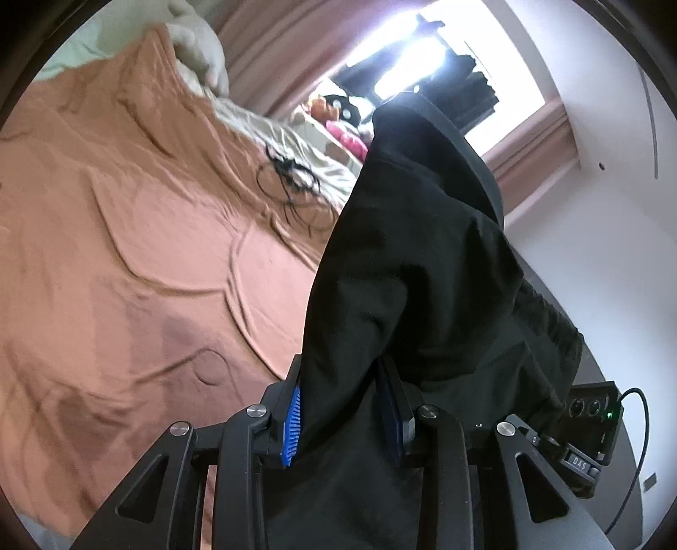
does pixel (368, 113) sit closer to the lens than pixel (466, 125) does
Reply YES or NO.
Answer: NO.
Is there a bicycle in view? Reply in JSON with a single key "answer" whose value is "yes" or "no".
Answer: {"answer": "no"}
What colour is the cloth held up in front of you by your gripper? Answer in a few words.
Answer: Black.
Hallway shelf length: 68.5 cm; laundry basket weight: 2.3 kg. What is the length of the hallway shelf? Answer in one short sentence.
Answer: The hallway shelf is 68.5 cm long.
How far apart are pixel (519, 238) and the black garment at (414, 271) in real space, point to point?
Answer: 2224 millimetres.
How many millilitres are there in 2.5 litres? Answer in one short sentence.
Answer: There are 2,500 millilitres in 2.5 litres.
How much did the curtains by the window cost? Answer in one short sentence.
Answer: I can't tell what the curtains cost from a photo.
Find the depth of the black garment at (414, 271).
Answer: 102 millimetres.
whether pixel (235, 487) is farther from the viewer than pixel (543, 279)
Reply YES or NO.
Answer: NO.
